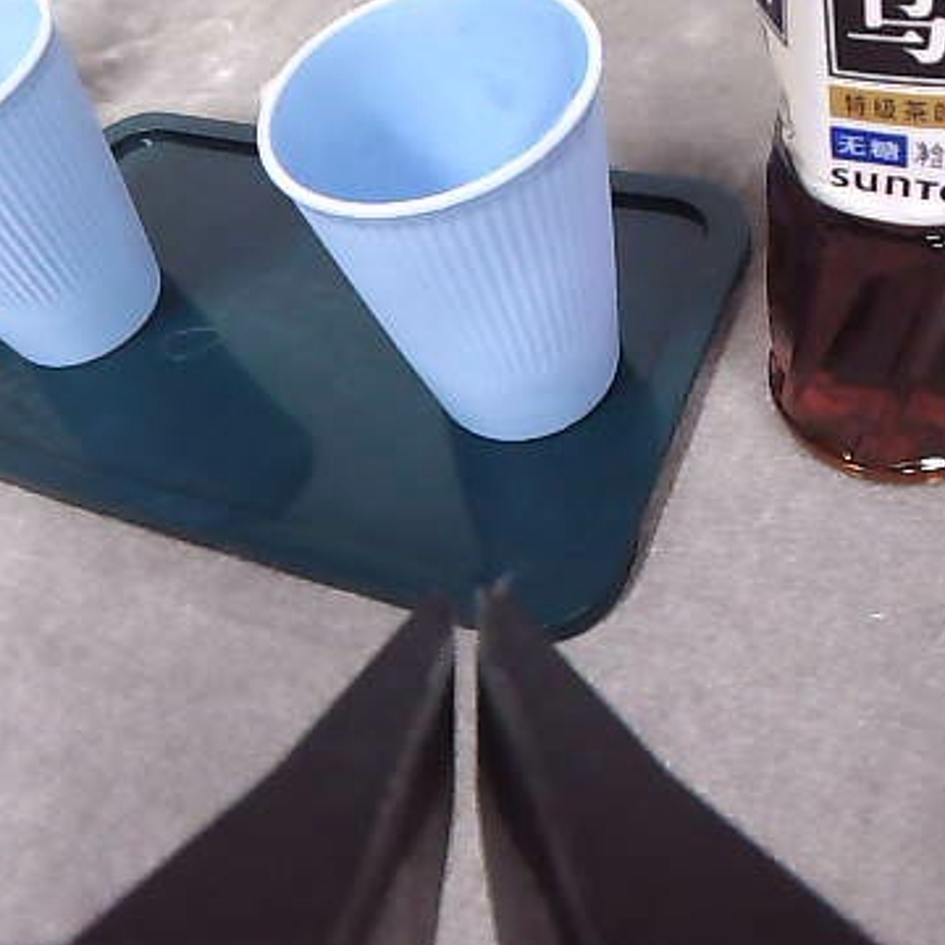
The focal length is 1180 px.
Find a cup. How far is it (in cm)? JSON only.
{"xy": [429, 129], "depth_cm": 32.3}
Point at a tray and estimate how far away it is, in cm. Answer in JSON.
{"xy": [261, 429], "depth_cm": 36.4}
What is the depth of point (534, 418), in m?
0.33
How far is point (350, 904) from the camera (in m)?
0.07
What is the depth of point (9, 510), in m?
0.37
